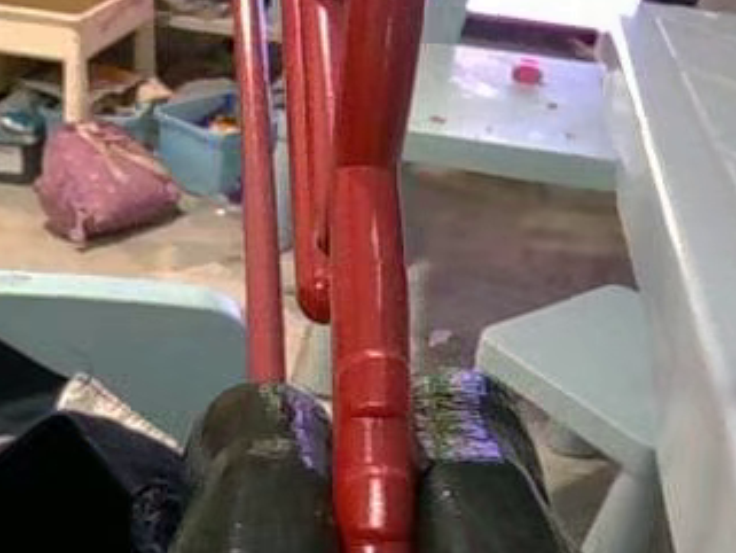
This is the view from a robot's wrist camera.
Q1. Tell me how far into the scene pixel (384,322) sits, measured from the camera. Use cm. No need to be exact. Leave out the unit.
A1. 8

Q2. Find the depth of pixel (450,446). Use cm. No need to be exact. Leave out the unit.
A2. 8

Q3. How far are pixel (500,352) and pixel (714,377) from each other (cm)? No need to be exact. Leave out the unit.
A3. 82

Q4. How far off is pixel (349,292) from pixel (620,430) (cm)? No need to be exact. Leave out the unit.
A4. 94

